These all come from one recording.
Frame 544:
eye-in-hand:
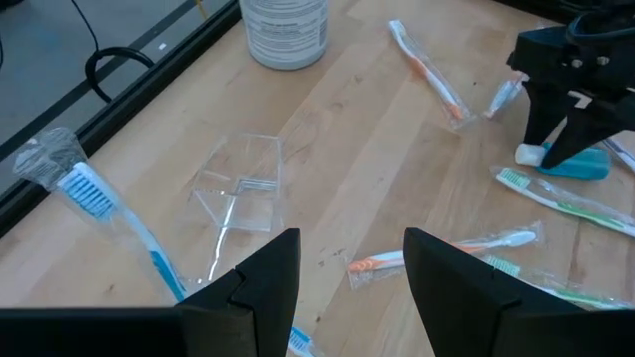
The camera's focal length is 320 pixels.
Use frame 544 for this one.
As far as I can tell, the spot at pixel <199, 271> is 29.9 cm from the camera.
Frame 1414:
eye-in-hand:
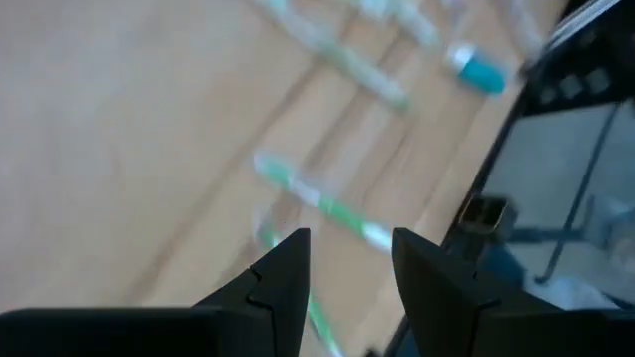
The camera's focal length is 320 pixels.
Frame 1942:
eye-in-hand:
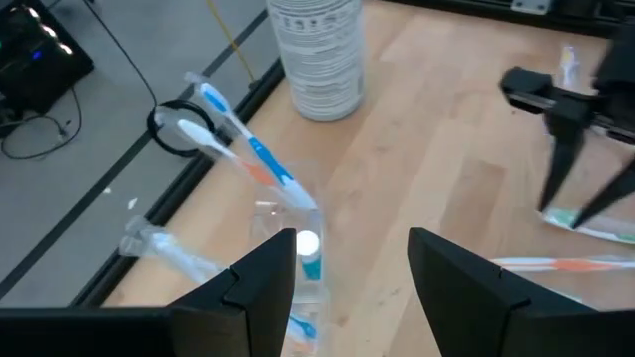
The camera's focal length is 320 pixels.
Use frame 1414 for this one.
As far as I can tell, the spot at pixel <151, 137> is 22.7 cm from the camera.
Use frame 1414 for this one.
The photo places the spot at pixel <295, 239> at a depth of 9.4 cm.
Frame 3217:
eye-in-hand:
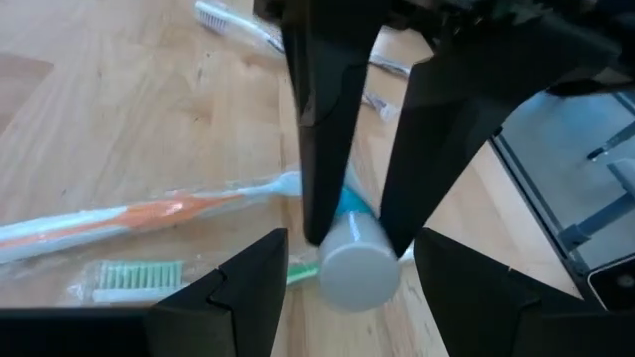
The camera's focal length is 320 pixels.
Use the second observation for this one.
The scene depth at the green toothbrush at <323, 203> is 28.6 cm.
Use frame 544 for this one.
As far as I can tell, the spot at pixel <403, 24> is 47.1 cm from the camera.
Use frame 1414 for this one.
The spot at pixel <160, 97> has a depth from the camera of 23.0 cm.
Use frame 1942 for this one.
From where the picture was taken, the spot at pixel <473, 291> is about 6.7 cm away.
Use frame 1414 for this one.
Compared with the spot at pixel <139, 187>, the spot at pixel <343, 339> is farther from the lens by 7.2 cm.
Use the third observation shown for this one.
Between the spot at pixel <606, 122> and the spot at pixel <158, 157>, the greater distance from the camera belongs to the spot at pixel <158, 157>.
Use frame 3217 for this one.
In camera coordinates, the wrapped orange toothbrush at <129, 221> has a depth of 14.6 cm.
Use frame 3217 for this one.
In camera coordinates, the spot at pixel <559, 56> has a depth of 7.9 cm.
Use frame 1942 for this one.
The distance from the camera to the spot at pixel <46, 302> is 129.9 cm.
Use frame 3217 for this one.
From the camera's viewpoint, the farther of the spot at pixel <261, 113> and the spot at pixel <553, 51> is the spot at pixel <261, 113>.
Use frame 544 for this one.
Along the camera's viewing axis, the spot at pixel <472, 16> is 48.3 cm out.
